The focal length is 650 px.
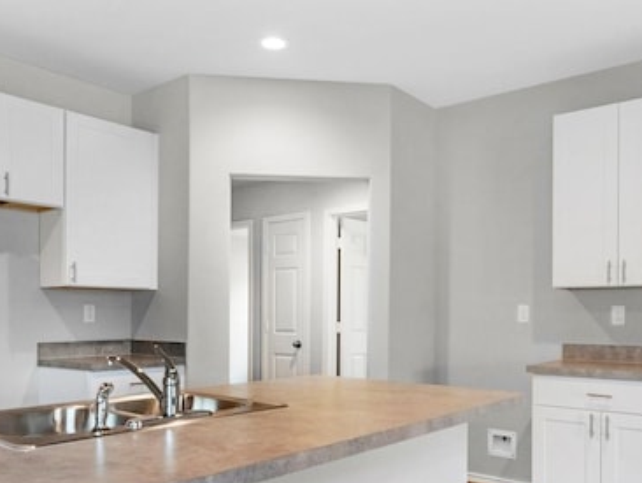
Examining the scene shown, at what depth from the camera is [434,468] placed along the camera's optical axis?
2155mm

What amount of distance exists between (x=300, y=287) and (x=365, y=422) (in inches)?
166

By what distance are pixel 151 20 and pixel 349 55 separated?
110 centimetres

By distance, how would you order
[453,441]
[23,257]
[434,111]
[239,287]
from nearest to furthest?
[453,441]
[23,257]
[434,111]
[239,287]

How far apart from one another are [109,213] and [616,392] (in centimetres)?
306

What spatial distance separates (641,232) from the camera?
3.49m

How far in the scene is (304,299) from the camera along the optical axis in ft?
19.0

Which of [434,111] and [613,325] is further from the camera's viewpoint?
[434,111]

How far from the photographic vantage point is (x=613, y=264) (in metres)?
3.57

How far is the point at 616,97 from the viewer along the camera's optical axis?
3940 mm

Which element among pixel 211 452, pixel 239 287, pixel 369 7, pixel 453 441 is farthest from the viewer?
pixel 239 287

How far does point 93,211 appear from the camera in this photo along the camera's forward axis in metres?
3.95

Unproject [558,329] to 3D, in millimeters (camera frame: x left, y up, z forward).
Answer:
(-1493, -556, 4015)

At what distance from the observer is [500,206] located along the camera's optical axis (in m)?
4.38

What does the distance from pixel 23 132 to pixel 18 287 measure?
2.98 ft

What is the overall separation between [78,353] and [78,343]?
0.07 metres

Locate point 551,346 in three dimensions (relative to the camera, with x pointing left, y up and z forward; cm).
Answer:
(-146, -67, 403)

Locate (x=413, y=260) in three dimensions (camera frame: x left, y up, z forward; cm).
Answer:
(-62, -14, 438)

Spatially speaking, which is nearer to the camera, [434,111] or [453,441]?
[453,441]

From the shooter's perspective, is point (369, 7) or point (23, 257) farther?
point (23, 257)

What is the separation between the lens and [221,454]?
1266 millimetres

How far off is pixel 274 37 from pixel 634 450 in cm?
283

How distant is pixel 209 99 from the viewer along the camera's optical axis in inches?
163
